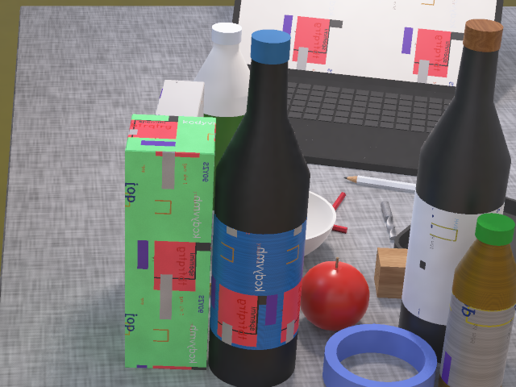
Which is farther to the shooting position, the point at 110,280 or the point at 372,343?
the point at 110,280

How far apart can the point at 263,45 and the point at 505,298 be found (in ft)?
0.923

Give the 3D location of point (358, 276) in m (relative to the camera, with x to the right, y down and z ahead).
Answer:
(0.090, 0.075, 1.089)

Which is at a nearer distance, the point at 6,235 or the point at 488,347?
the point at 488,347

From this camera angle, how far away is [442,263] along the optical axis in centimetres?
102.7

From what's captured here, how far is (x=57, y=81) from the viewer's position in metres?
1.592

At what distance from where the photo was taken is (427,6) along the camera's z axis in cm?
160.4

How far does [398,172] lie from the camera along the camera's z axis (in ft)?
4.587

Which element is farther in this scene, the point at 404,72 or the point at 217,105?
the point at 404,72

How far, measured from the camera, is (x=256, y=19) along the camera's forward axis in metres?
1.629

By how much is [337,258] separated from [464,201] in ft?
0.467

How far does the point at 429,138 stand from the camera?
101.3cm

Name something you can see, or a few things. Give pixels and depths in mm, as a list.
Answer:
- bottle [455, 185]: 992 mm

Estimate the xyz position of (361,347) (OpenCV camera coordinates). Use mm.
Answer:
(92, 136, 1075)

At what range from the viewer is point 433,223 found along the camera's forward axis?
40.03 inches

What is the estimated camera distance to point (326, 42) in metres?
1.616

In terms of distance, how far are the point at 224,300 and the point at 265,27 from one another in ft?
2.312

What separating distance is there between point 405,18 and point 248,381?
0.732 metres
